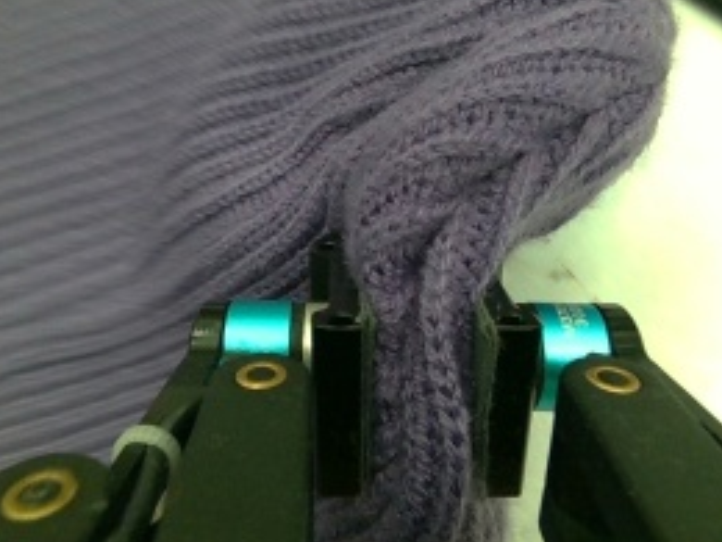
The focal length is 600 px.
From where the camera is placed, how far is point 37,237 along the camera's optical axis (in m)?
0.152

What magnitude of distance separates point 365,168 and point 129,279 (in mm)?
64

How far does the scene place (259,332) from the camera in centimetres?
8.5

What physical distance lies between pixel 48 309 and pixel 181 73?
0.066 meters

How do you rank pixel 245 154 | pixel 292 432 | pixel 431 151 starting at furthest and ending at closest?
pixel 245 154 > pixel 431 151 > pixel 292 432

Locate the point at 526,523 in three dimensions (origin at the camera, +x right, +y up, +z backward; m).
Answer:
(0.030, -0.046, -0.112)

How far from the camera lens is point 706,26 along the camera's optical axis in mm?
138

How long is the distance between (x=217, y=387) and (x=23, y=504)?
2.3 centimetres

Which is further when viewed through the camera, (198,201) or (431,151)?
(198,201)

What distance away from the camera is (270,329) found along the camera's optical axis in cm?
8.5

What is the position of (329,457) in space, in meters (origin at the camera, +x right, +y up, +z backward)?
(-0.004, -0.026, -0.084)

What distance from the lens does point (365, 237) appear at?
0.096 metres

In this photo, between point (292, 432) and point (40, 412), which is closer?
point (292, 432)

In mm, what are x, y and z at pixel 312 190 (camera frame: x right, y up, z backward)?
(-9, 15, -115)

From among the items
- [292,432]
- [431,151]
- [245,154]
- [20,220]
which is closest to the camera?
[292,432]

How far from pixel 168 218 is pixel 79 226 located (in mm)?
30

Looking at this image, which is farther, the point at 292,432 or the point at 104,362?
the point at 104,362

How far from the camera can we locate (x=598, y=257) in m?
0.137

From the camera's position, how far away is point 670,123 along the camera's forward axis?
13.7 cm

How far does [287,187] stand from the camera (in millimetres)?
118

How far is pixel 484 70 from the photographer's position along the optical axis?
9.7 cm

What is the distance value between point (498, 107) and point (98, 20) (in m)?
0.123
